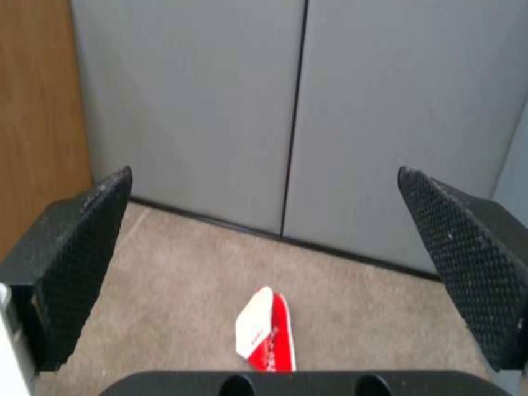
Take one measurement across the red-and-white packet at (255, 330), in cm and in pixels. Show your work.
True size ≈ 9.9 cm
Endpoints: (235, 332), (290, 328)
Size in pixels = √((290 − 235)² + (332 − 328)²) = 55 px
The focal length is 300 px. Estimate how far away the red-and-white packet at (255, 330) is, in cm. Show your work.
Depth = focal length × true size ÷ size in pixels = 300 × 9.9 ÷ 55 = 54.0 cm
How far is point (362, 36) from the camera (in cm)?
54.1
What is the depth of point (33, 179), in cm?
67.3
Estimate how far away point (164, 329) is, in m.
0.546
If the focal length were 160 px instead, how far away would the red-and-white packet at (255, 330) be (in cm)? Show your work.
Depth = focal length × true size ÷ size in pixels = 160 × 9.9 ÷ 55 = 28.8 cm
